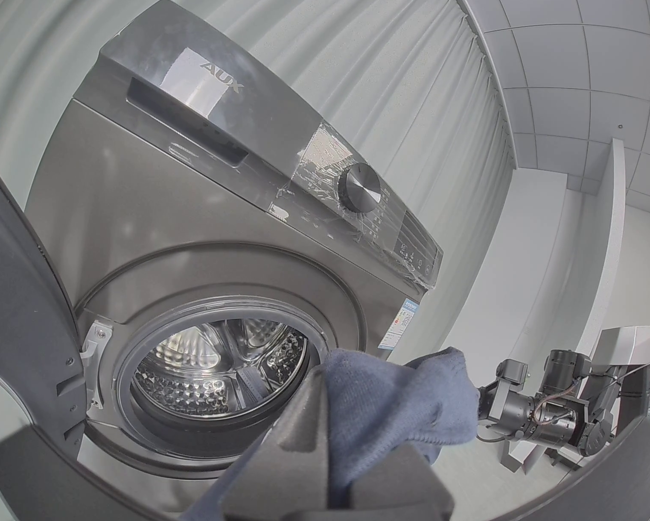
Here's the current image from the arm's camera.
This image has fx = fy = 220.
camera distance the point at [292, 54] minus the point at [147, 166]	432mm.
est. distance the point at [399, 352] to the point at [509, 332]	1325mm.
distance between the point at [147, 166] and the point at [424, 325]	1996mm.
depth at the point at [424, 325]	1756mm.
real distance the point at [345, 64] to the point at [193, 310]	1003mm.
the point at [193, 310] observed depth	212mm.
the point at [345, 64] depth	704mm.
